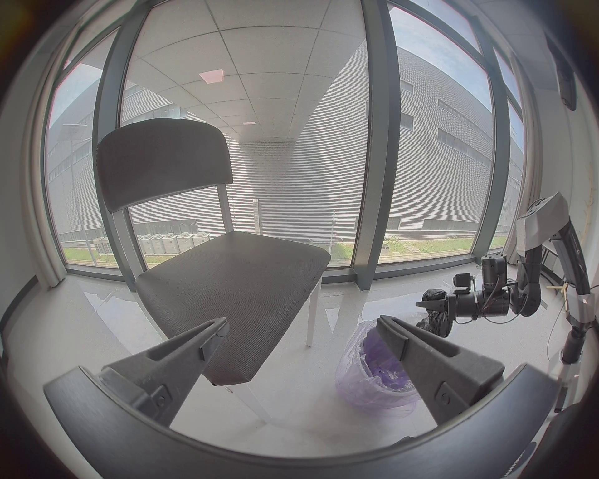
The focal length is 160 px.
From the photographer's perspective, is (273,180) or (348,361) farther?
(273,180)

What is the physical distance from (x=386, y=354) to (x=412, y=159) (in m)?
0.979

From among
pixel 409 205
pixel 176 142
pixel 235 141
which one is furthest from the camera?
pixel 409 205

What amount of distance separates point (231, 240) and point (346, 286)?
73.4cm

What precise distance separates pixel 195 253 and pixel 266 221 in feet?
1.580

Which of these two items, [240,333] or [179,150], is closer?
[240,333]

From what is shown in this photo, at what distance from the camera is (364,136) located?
27.42 inches

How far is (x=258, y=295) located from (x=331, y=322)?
0.569 m

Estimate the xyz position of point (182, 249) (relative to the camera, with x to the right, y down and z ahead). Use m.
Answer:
(-0.688, 0.050, 0.823)

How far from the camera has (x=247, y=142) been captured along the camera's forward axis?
0.663 meters

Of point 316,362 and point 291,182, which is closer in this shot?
point 316,362

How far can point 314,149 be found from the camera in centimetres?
70.6

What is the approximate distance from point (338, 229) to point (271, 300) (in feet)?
2.326

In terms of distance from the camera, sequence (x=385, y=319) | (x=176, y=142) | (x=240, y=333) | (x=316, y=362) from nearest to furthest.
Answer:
(x=385, y=319)
(x=240, y=333)
(x=176, y=142)
(x=316, y=362)

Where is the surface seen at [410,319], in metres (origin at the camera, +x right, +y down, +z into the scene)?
(0.563, 0.398, 0.669)

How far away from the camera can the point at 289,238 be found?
0.888 m

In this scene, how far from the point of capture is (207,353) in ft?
0.221

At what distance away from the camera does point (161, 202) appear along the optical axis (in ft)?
2.307

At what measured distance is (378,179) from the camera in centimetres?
68.5

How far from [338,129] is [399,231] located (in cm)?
71.1

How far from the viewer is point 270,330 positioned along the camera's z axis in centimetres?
20.7

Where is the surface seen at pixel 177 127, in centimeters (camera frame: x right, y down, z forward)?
(-31.9, -29.6, 30.2)

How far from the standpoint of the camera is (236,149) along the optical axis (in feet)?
2.182
